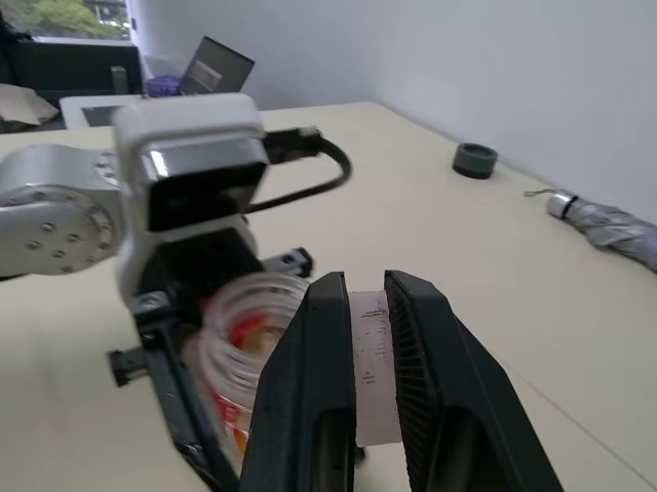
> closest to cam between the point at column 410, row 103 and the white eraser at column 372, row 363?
white eraser at column 372, row 363
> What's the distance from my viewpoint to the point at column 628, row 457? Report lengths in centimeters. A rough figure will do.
27
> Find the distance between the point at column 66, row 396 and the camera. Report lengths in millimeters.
260
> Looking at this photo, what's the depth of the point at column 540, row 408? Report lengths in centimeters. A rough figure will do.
30
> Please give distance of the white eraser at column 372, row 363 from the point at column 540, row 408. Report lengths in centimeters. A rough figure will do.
28
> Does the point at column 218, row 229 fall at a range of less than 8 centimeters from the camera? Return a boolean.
False
